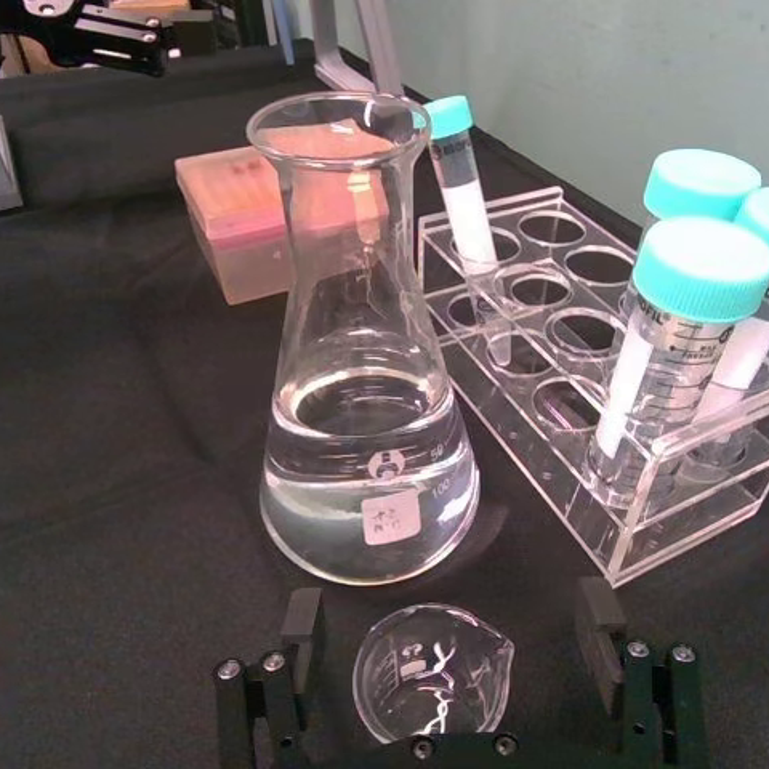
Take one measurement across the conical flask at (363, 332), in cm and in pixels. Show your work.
True size ≈ 15.8 cm
Edge pixels: (355, 94), (373, 583)
Size in pixels = sqrt((373 - 355)^2 + (583 - 94)^2) = 489 px
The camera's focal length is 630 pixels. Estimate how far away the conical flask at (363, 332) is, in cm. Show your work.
Distance from the camera = focal length * true size / size in pixels = 630 * 15.8 / 489 = 20.4 cm
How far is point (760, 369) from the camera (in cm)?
20.1
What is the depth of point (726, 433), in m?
0.193
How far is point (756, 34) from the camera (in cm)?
58.6
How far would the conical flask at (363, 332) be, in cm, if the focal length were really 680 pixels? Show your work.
Distance from the camera = focal length * true size / size in pixels = 680 * 15.8 / 489 = 22.0 cm
